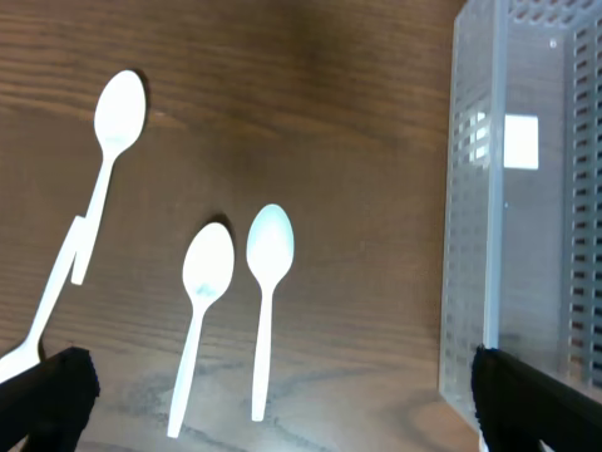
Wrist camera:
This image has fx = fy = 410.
Input: What depth would a depth sensor at the camera report for the spot at (161, 305)? Give it in cm. Return JSON.
Output: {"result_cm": 31.3}
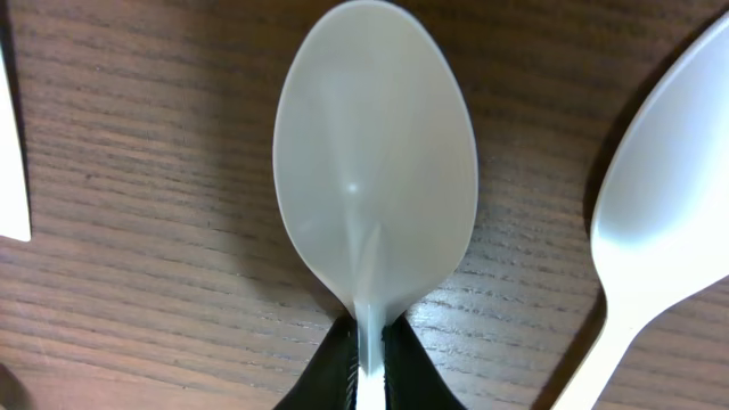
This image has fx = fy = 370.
Input: What depth would a depth sensor at the camera report for the spot at (37, 60)? Give it in cm. Return JSON.
Output: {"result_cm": 7.1}
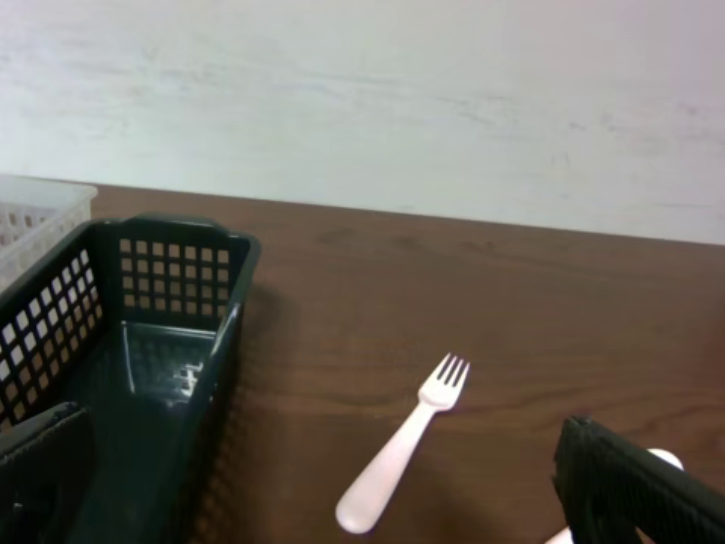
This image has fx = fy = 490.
Input: What depth would a depth sensor at the camera report for the spot at (414, 449)? Give it in cm. Return JSON.
Output: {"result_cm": 31.1}
